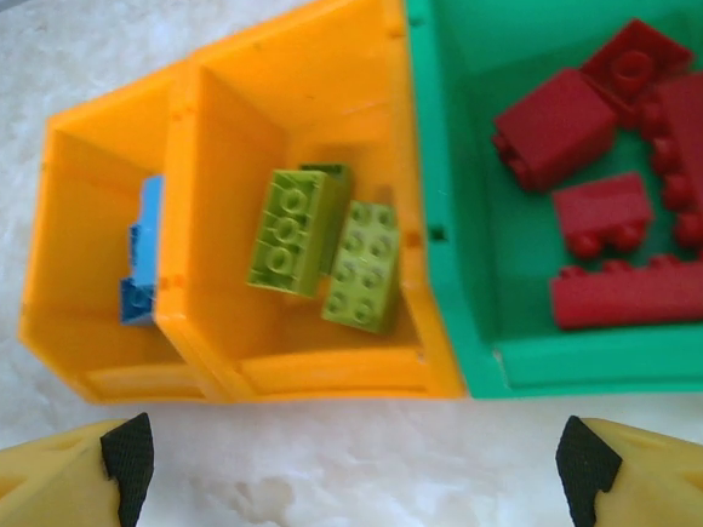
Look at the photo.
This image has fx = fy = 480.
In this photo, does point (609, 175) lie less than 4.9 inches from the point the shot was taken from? no
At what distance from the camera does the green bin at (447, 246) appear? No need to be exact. 6 inches
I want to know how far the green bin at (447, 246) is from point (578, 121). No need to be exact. 3 inches
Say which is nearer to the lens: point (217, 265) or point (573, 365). point (573, 365)
